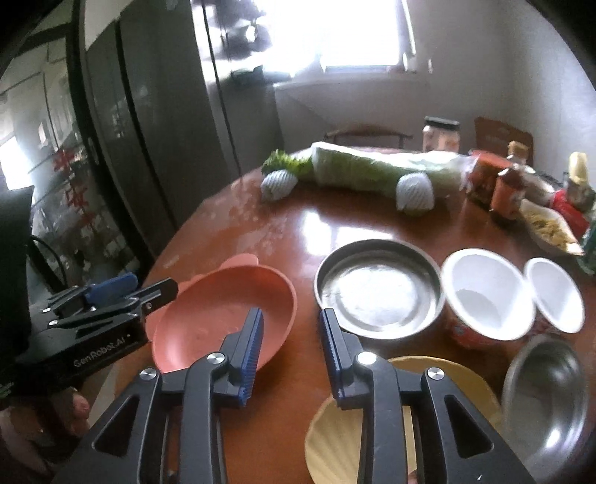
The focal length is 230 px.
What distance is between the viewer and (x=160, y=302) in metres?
0.146

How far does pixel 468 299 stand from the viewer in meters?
0.196

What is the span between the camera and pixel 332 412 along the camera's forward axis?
134 millimetres

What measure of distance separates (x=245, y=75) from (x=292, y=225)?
841 mm

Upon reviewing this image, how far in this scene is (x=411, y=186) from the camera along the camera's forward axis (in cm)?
30.5

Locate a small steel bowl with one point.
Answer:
(548, 383)

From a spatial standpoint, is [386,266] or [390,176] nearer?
[386,266]

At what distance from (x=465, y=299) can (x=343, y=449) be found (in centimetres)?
19.4

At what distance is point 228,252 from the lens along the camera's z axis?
0.331 metres

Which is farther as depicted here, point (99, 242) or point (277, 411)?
point (99, 242)

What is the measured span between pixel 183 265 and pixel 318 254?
0.204 metres

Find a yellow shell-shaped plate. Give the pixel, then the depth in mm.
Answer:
(340, 442), 124 mm

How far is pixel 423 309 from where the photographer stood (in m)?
0.204

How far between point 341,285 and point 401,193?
182 mm

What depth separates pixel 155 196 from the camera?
1.091m

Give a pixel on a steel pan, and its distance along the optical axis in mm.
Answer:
[379,290], 238 mm

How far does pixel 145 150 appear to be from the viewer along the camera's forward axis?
2.950ft

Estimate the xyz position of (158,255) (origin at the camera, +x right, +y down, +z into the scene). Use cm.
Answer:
(-100.8, 0.9, 149.3)

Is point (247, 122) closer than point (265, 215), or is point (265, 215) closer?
point (265, 215)

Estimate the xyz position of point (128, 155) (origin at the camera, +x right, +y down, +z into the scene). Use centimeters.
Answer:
(-92.5, -55.3, 95.1)

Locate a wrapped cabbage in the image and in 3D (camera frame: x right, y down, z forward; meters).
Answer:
[376,167], at (0.139, -0.147, 0.351)
